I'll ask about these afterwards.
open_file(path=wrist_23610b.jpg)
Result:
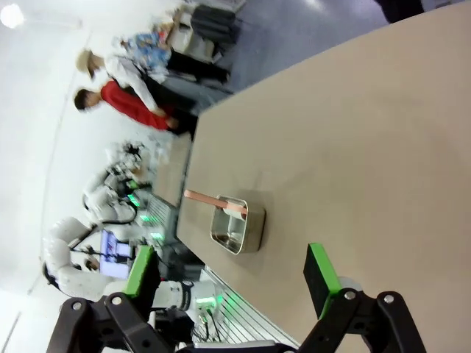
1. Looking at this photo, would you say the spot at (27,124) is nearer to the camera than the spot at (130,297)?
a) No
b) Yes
a)
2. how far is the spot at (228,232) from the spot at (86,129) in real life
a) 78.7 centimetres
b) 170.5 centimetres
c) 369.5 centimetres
c)
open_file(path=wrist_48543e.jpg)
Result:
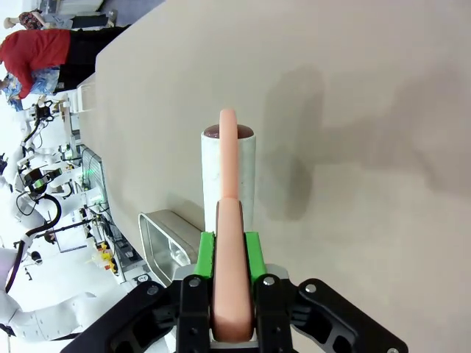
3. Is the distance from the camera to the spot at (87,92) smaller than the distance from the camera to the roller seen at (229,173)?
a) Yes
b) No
b)
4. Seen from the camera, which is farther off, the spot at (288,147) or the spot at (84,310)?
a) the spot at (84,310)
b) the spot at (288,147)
a)
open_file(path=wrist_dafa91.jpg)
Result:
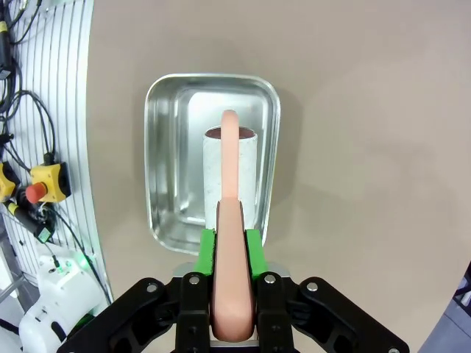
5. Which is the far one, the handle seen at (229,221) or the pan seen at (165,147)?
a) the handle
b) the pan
b)
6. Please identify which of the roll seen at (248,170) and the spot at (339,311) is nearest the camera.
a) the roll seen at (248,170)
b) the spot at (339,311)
b)
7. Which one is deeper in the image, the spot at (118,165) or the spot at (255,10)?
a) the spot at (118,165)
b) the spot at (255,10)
a)
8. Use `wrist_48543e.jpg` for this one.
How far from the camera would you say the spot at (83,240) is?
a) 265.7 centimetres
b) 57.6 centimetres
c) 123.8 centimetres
a)
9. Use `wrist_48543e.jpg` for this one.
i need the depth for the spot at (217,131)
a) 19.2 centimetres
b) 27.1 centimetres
a)
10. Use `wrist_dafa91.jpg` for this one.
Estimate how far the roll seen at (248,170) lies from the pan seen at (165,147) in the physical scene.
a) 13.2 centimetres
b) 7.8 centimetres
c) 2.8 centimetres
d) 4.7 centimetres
a)
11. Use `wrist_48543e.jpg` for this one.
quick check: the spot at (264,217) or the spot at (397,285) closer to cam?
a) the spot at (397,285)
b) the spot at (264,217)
a)
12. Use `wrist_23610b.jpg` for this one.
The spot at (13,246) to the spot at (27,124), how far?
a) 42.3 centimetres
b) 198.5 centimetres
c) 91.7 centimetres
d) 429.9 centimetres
b)
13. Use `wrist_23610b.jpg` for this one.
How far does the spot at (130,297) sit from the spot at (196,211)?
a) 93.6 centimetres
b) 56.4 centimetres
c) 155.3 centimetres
a)
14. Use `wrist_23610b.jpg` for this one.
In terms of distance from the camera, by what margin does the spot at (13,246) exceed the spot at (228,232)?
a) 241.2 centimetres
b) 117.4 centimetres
a)
